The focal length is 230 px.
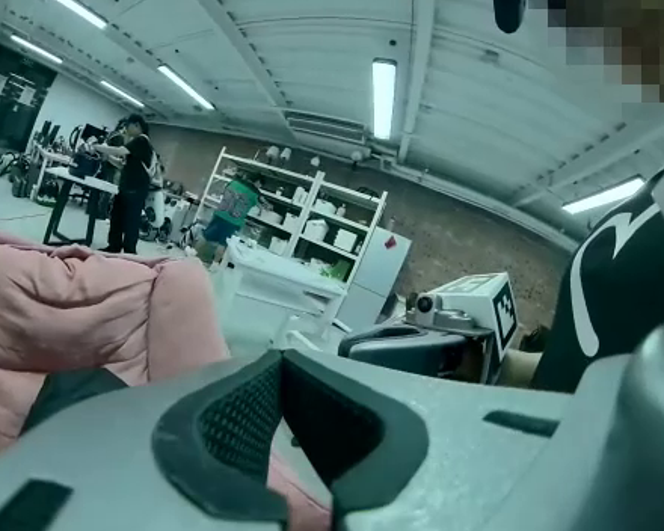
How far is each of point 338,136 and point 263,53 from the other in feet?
5.382

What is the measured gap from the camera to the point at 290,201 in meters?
3.473

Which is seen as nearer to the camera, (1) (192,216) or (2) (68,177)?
(2) (68,177)

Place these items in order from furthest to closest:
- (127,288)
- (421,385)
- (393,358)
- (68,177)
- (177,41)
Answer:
(177,41) > (68,177) > (127,288) > (393,358) > (421,385)

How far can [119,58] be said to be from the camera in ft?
6.340

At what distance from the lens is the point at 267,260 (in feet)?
4.869

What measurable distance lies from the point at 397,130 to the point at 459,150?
3.115ft

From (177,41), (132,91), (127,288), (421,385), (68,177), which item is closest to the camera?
(421,385)

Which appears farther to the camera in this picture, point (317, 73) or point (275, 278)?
point (317, 73)

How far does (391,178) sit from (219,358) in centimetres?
391.9

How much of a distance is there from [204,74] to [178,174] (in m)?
2.214

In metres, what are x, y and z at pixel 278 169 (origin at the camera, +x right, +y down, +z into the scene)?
(-0.821, -1.545, 3.384)

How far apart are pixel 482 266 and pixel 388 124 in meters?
2.794

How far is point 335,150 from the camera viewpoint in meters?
3.649

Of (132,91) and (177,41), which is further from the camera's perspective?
(132,91)

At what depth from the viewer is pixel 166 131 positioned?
3974 mm

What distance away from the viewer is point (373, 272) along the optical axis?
10.738 feet

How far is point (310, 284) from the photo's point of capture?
1.433m

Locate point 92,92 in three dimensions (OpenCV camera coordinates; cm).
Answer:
(-534.1, -401.2, 251.3)

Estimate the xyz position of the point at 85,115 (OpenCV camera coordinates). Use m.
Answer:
(-5.522, -3.446, 2.610)

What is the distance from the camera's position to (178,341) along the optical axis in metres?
0.425

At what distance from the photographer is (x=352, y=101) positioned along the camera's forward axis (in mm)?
2679

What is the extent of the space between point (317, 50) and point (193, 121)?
3.629 metres
